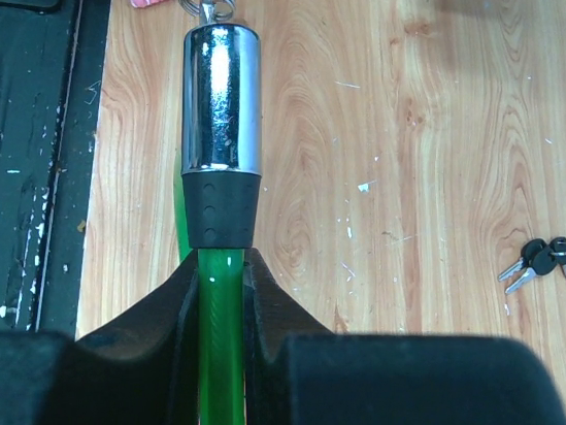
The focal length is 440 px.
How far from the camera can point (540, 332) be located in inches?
15.73

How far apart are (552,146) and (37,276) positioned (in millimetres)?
464

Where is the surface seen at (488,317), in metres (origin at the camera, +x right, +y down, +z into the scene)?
(0.172, 0.088, 0.391)

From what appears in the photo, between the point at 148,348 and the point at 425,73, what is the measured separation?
16.23 inches

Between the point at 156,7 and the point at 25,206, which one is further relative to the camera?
the point at 156,7

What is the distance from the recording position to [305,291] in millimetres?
360

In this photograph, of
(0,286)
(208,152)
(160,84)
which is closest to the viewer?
(208,152)

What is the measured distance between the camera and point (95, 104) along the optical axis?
1.166 ft

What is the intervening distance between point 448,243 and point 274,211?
154 mm

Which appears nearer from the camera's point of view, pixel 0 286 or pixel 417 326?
pixel 0 286

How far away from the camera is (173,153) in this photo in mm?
355

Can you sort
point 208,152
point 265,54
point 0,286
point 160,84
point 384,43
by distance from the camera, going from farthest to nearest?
point 384,43 > point 265,54 > point 160,84 > point 0,286 > point 208,152

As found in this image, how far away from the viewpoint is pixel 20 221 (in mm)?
320

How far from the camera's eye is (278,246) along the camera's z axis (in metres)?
0.36

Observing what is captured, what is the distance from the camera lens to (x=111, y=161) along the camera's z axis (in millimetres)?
342

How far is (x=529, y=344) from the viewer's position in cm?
39.6

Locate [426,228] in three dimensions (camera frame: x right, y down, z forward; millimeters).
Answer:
(122, 13, 392)

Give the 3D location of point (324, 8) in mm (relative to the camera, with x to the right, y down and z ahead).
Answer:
(37, -188, 407)

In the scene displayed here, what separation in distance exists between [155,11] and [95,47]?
0.06 metres

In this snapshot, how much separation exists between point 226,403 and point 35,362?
0.278ft

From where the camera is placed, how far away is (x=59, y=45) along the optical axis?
1.141 feet

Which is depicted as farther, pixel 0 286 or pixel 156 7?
pixel 156 7

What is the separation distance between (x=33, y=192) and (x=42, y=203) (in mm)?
12
